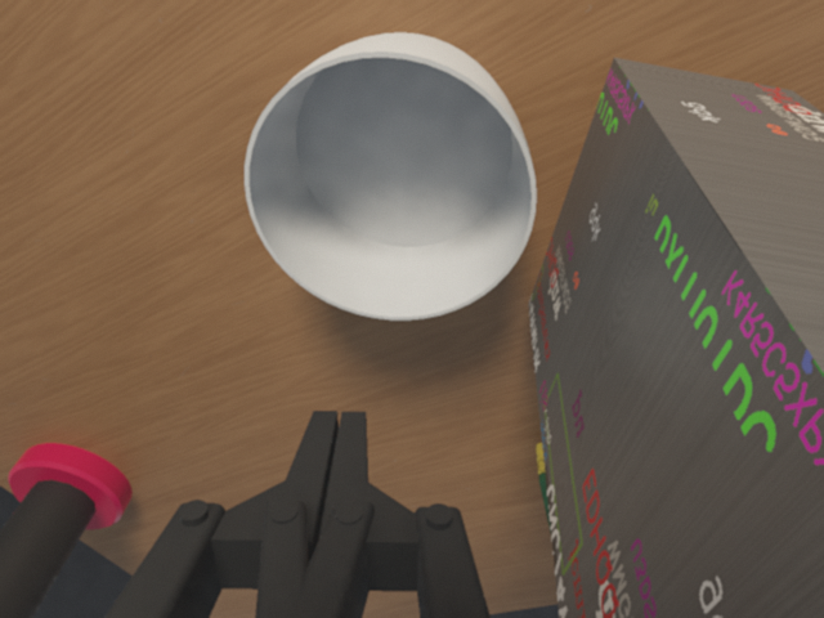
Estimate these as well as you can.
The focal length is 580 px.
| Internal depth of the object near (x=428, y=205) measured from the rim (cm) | 5.3 |
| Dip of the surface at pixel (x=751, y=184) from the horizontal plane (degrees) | 90 |
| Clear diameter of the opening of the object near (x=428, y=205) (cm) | 11.3 |
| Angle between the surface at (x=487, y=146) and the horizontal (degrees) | 0 |
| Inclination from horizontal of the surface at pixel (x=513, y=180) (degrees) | 80 |
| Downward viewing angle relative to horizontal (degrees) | 52 |
